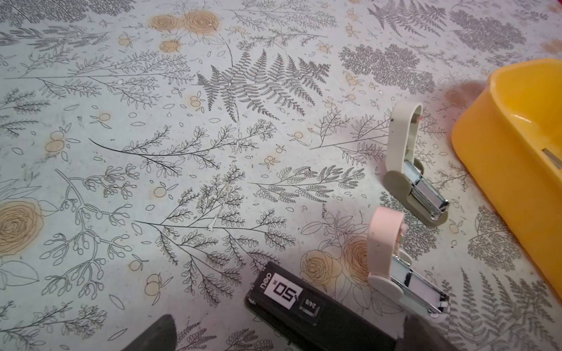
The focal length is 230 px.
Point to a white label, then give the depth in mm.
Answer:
(285,292), 133 mm

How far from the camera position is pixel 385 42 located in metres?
0.339

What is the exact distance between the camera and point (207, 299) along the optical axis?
0.528 feet

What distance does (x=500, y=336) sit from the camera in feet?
0.555

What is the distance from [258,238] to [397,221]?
0.105m

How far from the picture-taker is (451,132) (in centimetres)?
25.7

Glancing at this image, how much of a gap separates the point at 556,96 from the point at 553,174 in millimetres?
166

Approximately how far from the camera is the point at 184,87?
252mm

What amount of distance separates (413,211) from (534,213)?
0.316 feet

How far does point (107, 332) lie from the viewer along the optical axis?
0.146 m

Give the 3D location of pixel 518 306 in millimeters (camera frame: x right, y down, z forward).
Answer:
(204, 105, 182)

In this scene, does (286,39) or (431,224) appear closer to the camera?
(431,224)

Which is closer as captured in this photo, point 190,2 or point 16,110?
point 16,110

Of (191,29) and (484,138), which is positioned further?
(191,29)

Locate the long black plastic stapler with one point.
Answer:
(331, 331)

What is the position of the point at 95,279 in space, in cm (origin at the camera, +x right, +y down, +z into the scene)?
(-12.7, 6.7, 16.0)

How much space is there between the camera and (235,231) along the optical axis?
18.6 centimetres

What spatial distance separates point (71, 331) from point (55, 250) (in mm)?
54

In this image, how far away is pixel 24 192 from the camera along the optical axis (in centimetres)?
18.3
